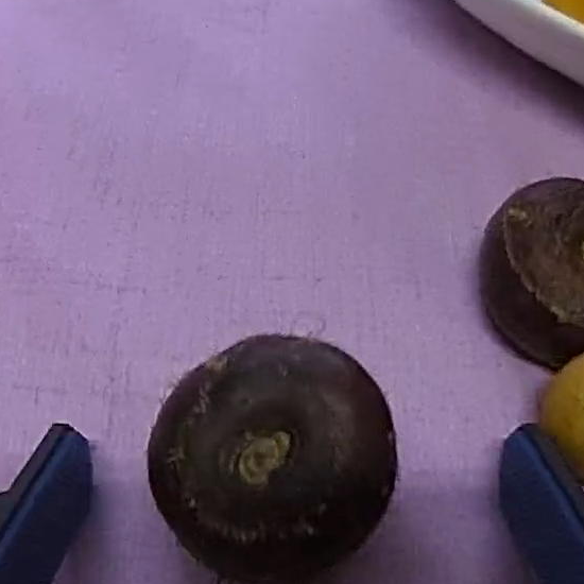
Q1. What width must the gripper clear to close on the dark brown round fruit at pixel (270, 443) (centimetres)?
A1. 4.1 centimetres wide.

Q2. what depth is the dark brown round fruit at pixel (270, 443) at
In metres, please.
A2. 0.102 metres or so.

